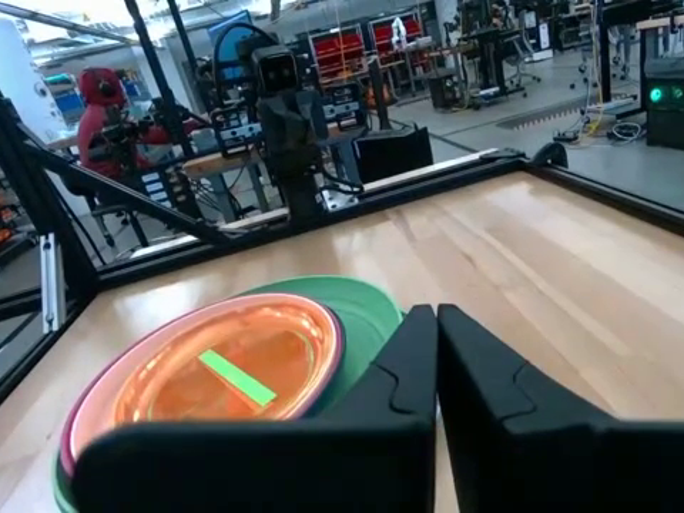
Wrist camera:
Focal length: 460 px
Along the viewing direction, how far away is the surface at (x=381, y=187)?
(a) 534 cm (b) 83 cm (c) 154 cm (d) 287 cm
b
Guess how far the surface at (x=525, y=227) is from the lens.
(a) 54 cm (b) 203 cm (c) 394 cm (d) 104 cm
a
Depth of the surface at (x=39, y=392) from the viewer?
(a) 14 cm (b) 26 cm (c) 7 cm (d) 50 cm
d
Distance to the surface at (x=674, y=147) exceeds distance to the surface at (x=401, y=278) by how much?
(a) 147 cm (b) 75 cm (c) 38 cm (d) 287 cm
d
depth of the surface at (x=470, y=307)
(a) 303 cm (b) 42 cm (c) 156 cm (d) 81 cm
b
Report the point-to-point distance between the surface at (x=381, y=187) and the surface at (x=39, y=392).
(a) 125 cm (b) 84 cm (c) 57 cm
c
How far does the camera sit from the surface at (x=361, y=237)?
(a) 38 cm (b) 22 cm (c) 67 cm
c
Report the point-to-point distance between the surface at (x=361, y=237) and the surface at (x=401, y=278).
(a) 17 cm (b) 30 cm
a
